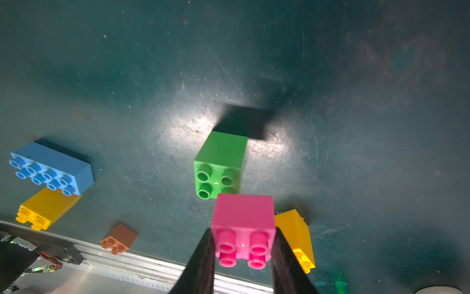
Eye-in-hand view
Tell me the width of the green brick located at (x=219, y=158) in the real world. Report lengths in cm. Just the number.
3.2
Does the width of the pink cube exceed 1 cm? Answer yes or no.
yes
